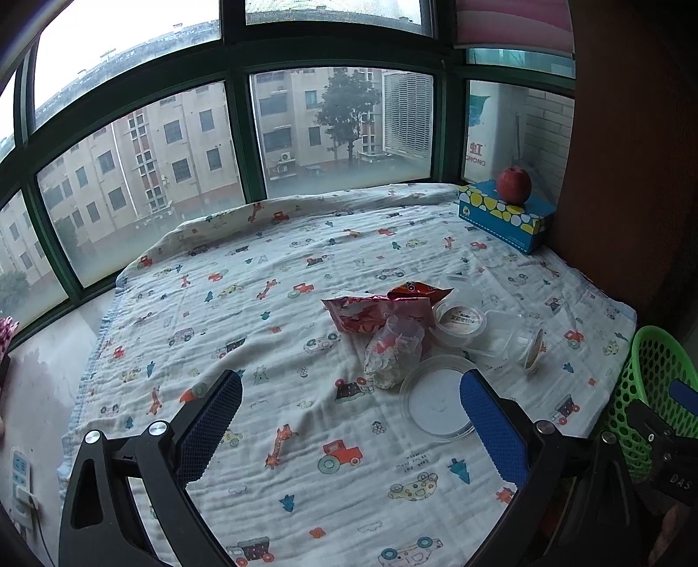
camera-nearest of the point at (327, 165) and the point at (144, 400) - The point at (144, 400).
the point at (331, 449) z distance from camera - 0.245 m.
the point at (288, 428) distance from lens - 0.257 m.
the point at (437, 319) distance from viewpoint - 0.320 m.
